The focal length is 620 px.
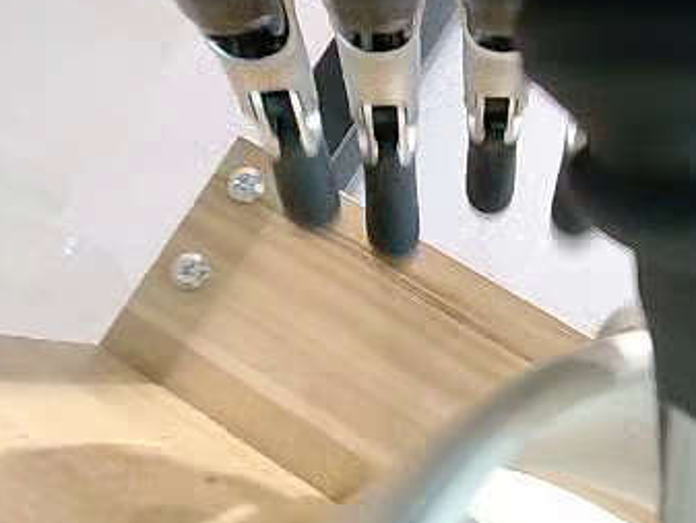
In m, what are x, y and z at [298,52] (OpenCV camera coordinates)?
(-0.009, -0.040, 0.125)

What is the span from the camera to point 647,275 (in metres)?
0.059

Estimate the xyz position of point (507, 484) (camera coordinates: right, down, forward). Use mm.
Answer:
(36, 51, 138)

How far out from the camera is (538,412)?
12.6 centimetres

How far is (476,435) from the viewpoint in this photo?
0.118m

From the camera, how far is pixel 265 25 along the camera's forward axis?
10.4 centimetres

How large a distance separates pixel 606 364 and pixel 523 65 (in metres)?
0.086

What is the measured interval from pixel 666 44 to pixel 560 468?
0.110 m

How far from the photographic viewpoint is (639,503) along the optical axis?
0.422ft

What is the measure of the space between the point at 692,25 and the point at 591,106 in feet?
0.036

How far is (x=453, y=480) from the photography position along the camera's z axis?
0.336 ft

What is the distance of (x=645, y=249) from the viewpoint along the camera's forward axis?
0.056 meters

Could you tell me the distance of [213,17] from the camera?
0.313 ft

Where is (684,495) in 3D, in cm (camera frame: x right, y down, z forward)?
(3.9, 2.7, 6.8)

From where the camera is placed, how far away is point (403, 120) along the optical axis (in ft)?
0.453
